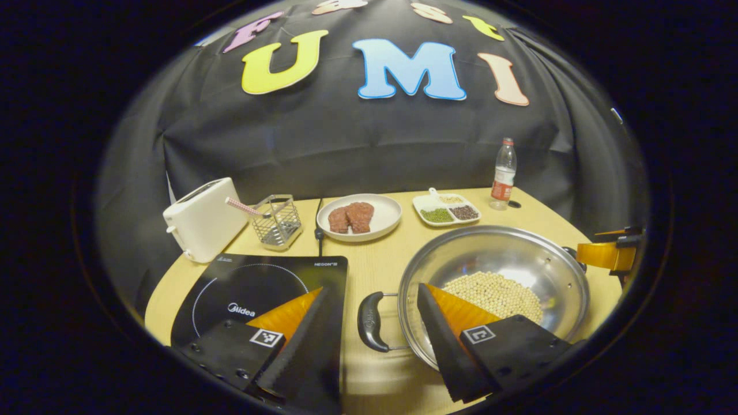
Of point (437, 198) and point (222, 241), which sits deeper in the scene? point (437, 198)
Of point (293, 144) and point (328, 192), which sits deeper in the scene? point (328, 192)
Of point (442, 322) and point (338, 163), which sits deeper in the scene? point (338, 163)
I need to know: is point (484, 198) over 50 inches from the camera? no
